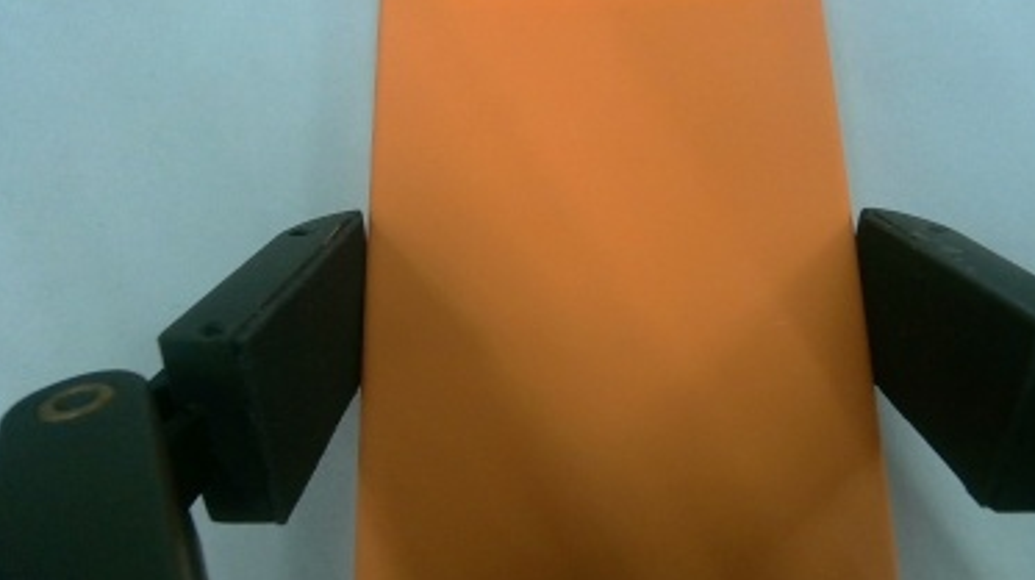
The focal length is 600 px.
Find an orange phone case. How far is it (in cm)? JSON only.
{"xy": [620, 442], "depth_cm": 7.5}
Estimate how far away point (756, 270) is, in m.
0.081
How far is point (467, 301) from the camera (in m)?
0.080
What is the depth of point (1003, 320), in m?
0.061
